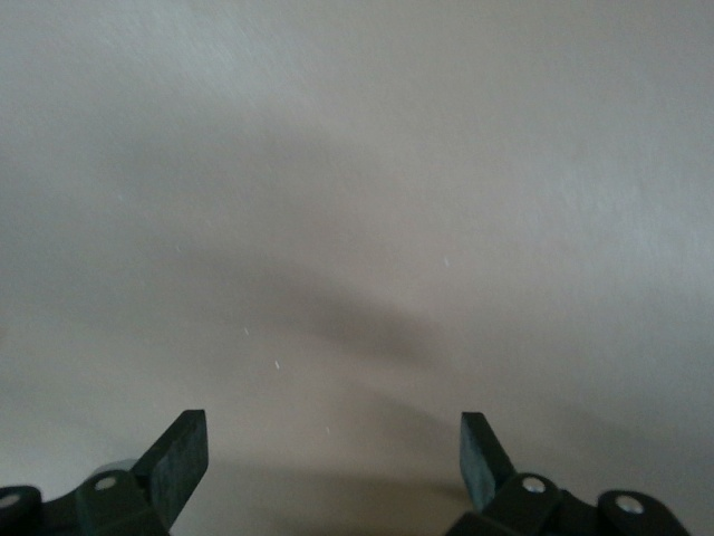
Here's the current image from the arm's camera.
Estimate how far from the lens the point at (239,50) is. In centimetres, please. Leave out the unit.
21.3
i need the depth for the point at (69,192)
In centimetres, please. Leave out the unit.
24.1
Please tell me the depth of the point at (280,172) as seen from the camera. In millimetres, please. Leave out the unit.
222
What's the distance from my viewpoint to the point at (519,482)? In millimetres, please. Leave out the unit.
108
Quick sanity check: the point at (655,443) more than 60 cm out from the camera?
No.
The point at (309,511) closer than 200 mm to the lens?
No.
